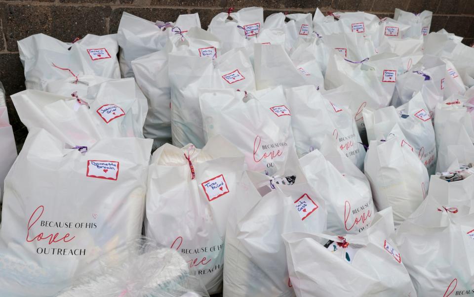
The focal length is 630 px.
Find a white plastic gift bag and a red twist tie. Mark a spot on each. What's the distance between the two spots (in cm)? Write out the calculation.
White plastic gift bag: at (194, 203), depth ≈ 174.4 cm
Red twist tie: at (189, 160), depth ≈ 180.7 cm
Gap across the image ≈ 11.8 cm
Depth gap = 180.7 − 174.4 = 6.3 cm
Total distance = √(gap across the image² + depth gap²) = √(11.8² + 6.3²) = 13.4 cm
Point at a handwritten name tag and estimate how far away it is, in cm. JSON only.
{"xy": [102, 169], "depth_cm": 166.6}
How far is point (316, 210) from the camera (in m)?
1.749
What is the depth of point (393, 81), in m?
2.487
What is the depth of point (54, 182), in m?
1.627
